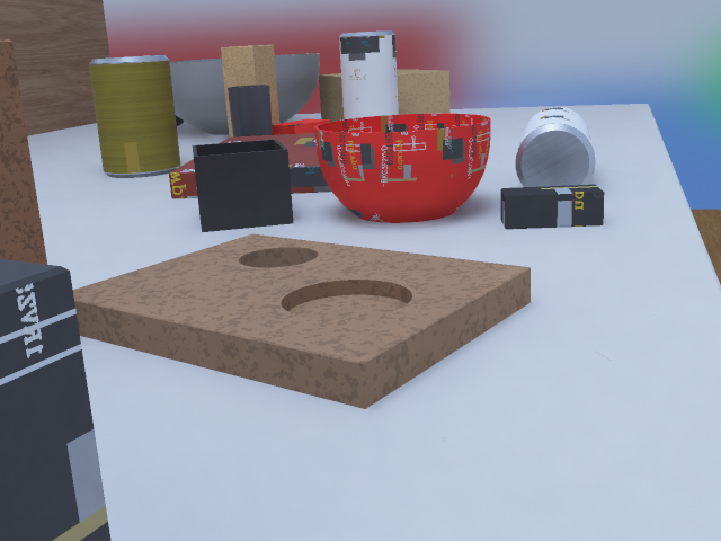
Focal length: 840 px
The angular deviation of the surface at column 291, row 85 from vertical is 18°.
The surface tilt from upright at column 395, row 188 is 23°.
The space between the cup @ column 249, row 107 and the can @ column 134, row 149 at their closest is 3.4 in.
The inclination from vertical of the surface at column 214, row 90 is 18°.
